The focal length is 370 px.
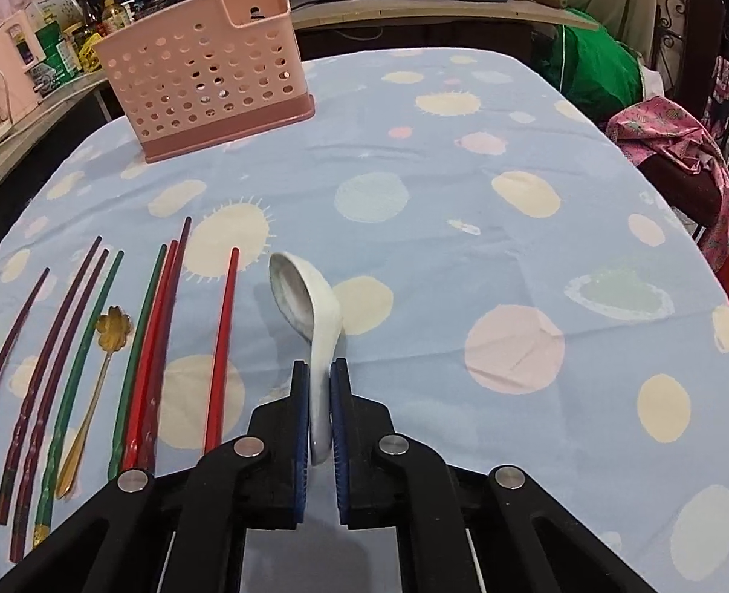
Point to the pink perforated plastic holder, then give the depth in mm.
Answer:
(203, 74), 265 mm

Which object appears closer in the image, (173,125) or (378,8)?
(173,125)

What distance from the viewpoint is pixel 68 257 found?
0.802ft

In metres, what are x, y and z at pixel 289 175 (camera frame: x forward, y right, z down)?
(0.261, -0.054, -0.089)

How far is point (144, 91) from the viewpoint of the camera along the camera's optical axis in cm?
26.6

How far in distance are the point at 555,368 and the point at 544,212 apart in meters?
0.10

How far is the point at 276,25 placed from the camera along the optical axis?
248 millimetres

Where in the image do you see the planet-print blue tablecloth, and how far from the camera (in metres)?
(439, 189), 0.231 metres

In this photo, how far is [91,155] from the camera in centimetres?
38.2

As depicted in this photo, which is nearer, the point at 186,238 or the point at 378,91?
the point at 186,238

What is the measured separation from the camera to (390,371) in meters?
0.16

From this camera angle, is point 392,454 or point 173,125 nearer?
point 392,454

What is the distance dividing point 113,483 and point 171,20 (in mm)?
330

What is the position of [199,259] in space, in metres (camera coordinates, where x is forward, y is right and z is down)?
(0.219, -0.103, -0.023)

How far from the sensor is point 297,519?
0.07 metres

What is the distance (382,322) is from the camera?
6.98 inches

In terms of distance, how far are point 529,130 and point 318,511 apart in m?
0.31

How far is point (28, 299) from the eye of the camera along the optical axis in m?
0.22

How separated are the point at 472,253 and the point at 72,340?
254 millimetres
